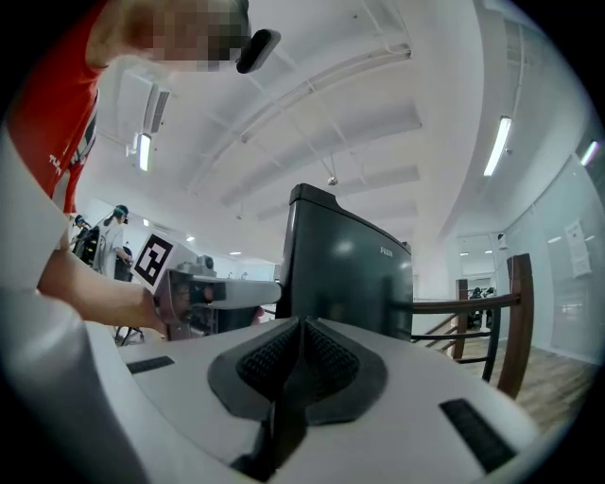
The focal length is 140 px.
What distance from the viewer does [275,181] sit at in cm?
350.6

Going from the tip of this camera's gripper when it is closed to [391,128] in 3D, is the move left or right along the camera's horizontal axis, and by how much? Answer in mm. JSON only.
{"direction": "right", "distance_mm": 1565}

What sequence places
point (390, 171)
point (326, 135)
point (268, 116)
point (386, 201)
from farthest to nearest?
point (386, 201) → point (390, 171) → point (326, 135) → point (268, 116)

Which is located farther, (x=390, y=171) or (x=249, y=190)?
(x=249, y=190)

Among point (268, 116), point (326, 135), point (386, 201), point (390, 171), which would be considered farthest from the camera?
point (386, 201)

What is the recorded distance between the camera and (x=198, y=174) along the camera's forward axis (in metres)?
3.105

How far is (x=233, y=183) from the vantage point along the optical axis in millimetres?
3833

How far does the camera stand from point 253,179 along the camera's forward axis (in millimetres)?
3676

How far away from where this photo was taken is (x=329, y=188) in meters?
3.926

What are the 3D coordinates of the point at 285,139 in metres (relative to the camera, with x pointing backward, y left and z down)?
(-2.490, 0.352, -2.090)

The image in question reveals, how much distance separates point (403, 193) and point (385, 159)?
1397 mm

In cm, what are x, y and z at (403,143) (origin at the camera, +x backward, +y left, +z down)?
(-215.6, -198.4, -199.8)

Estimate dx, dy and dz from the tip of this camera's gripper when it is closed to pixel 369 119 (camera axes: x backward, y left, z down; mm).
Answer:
(-1780, -1144, -2201)

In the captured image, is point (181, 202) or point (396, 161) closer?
point (396, 161)

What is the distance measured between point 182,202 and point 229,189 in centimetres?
213.1

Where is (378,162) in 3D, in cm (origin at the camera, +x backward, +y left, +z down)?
(-280.9, -172.6, -187.2)

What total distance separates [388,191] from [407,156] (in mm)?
1233

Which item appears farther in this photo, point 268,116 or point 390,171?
point 390,171

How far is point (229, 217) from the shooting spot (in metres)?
5.429

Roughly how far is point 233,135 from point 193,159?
1.490 m

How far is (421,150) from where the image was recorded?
2.172 m

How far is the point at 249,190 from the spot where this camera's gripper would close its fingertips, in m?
4.583

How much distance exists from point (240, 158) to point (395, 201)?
4.539m

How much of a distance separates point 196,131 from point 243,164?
130.4 cm

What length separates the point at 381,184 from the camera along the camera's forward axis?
3.372 meters

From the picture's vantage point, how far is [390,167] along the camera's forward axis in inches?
113.76
